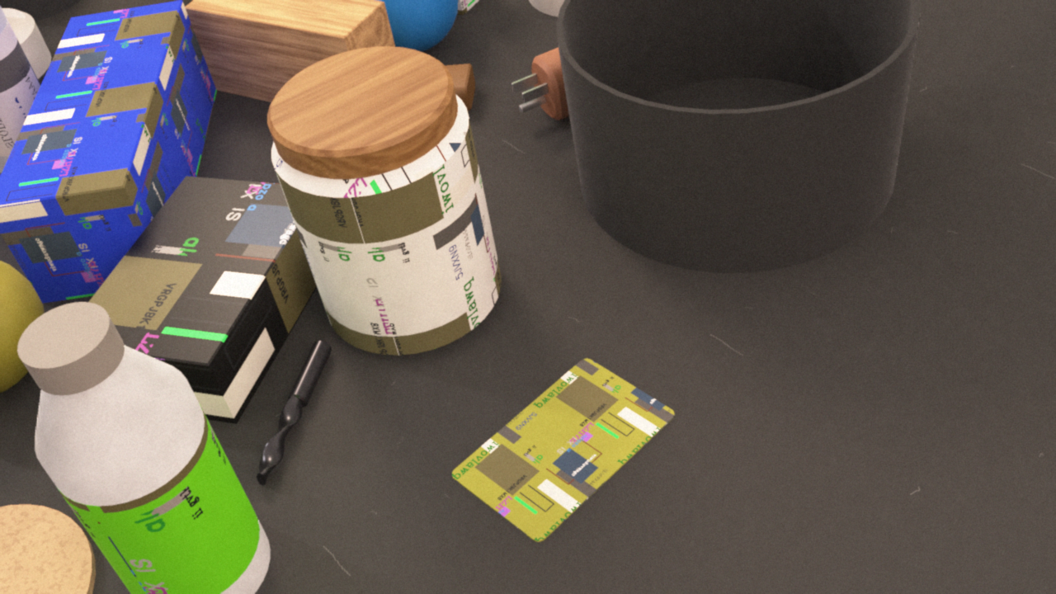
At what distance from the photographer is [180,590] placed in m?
0.422

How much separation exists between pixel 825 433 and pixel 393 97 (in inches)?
8.99

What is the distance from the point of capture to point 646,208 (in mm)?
536

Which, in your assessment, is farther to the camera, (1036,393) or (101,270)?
(101,270)

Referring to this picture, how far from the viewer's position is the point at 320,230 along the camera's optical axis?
481 millimetres

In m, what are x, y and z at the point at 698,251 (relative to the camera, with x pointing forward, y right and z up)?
(0.539, 0.082, 0.022)

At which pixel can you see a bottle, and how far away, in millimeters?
(139, 460), 377 millimeters

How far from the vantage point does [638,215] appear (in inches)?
21.39

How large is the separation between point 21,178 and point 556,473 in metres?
0.312

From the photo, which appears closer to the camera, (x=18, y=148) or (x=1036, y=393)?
(x=1036, y=393)

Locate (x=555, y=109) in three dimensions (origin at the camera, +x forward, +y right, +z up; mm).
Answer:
(642, 16, 107)

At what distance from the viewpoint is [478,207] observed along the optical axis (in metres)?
0.506

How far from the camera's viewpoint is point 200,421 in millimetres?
401

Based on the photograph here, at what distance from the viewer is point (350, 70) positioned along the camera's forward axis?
19.43 inches

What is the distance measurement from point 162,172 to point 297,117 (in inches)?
6.57

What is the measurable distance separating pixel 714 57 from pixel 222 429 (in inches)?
13.48

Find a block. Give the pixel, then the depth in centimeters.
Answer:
[280, 38], 66.3 centimeters

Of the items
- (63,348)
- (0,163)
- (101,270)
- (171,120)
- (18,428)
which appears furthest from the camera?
(0,163)

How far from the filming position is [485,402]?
0.506m
